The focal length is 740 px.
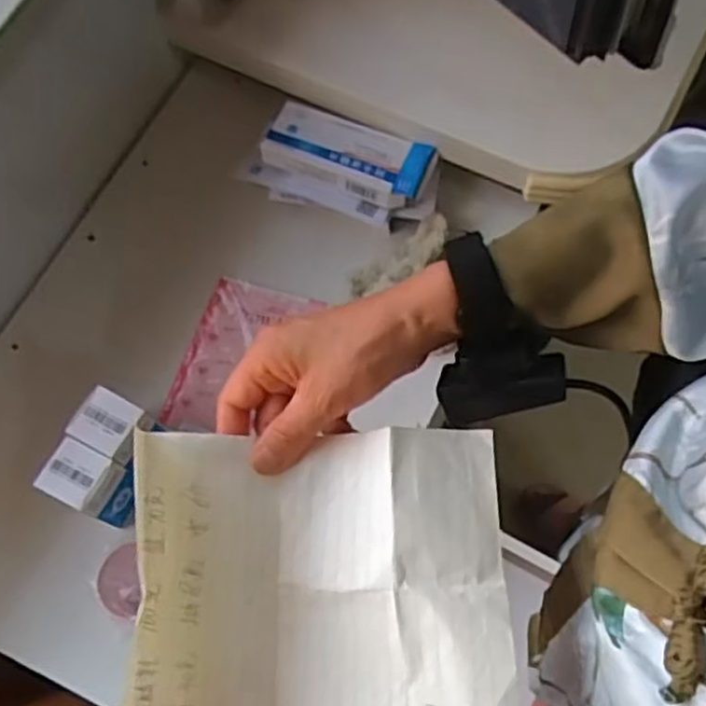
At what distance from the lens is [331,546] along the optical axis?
15.62 inches

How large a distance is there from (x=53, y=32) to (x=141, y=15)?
88 millimetres

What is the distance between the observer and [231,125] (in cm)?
85.4

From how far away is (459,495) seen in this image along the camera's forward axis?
394mm

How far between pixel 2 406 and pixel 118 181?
0.245m

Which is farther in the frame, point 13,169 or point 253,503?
point 13,169

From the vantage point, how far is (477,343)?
390 mm

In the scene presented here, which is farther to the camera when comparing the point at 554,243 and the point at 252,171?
the point at 252,171

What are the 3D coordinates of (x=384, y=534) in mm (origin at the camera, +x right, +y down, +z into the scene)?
(17, 97, 385)

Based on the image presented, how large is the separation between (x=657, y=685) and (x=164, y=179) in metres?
0.698

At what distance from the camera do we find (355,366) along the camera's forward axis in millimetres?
391

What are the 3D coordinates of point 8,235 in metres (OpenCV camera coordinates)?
(-0.302, -0.100, 0.721)

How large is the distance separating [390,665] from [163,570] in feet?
0.426

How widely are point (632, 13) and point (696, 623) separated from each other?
0.400 metres

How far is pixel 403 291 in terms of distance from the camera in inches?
15.49

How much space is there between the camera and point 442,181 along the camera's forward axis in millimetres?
734

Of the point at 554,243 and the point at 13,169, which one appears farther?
the point at 13,169

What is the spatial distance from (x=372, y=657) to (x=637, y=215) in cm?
26.0

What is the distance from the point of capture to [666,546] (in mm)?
306

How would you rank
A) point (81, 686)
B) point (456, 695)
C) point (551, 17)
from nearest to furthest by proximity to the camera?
1. point (456, 695)
2. point (551, 17)
3. point (81, 686)

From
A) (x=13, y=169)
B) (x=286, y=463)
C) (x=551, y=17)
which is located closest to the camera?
(x=286, y=463)

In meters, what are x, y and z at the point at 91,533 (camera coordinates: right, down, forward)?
(-0.230, 0.164, 0.680)

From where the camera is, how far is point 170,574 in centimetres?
39.5
